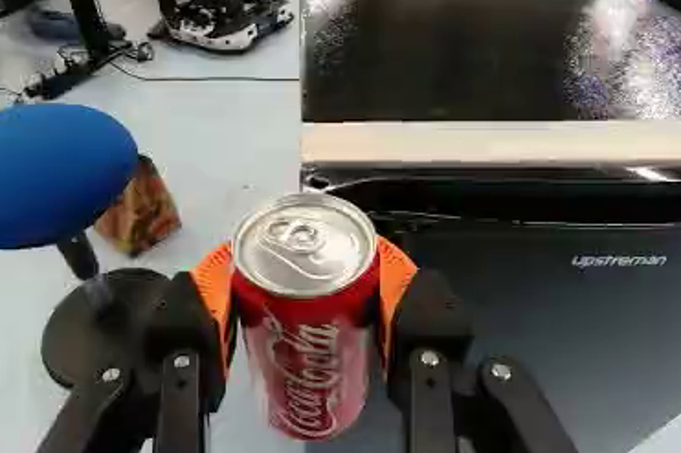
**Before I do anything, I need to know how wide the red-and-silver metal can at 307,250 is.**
Something like 5 cm.

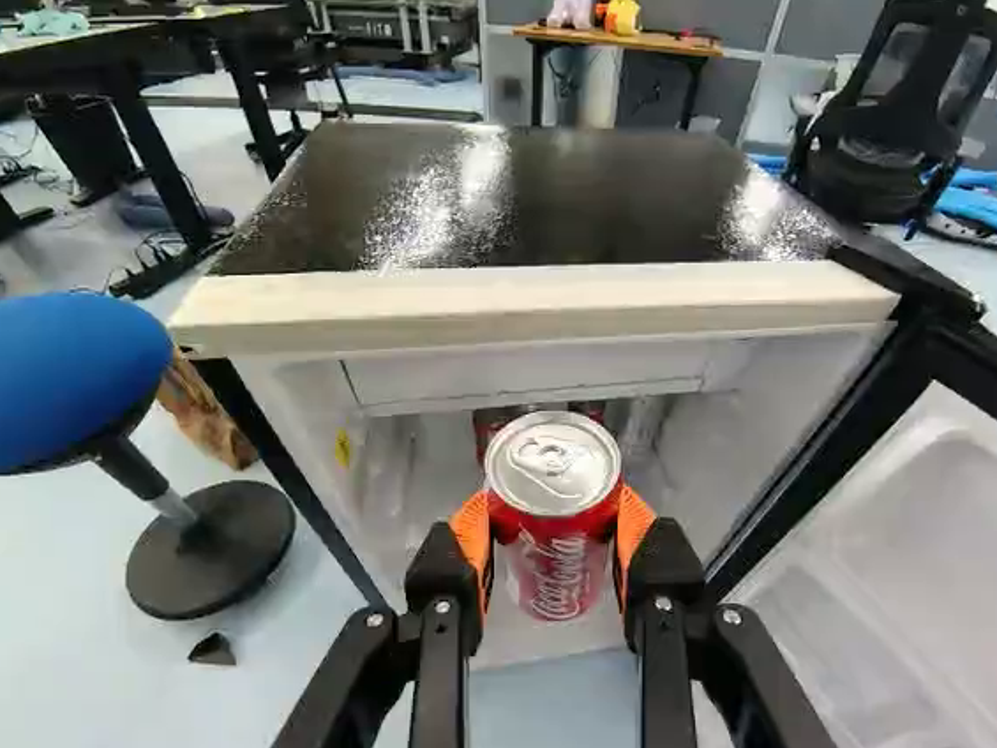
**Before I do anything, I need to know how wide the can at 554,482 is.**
Something like 5 cm.

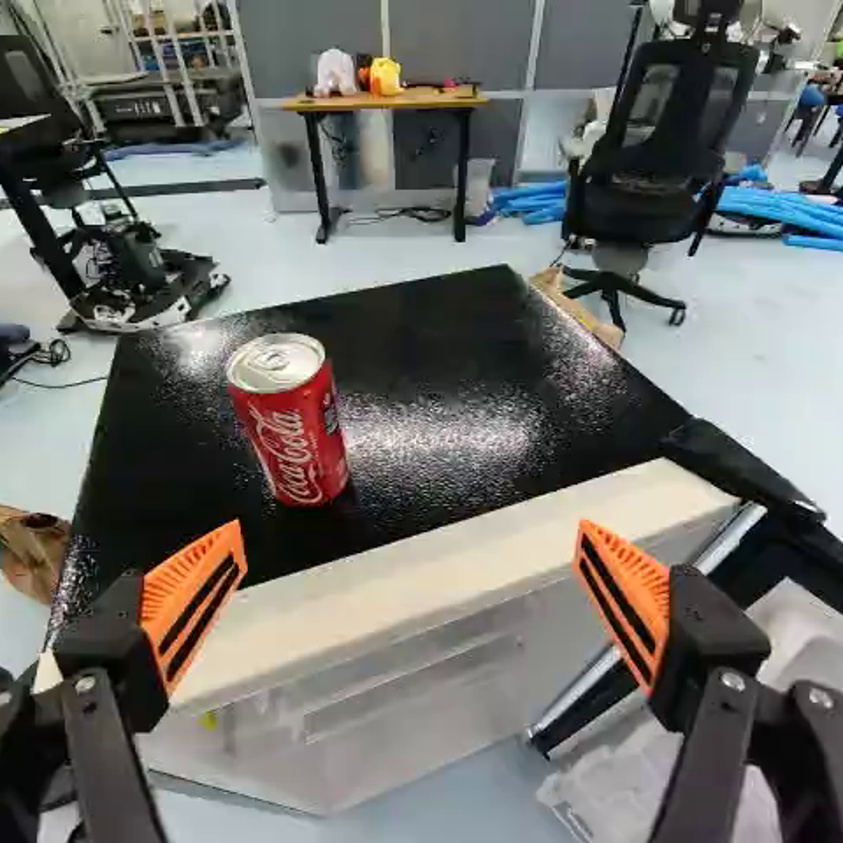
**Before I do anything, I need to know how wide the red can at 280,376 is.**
Something like 5 cm.

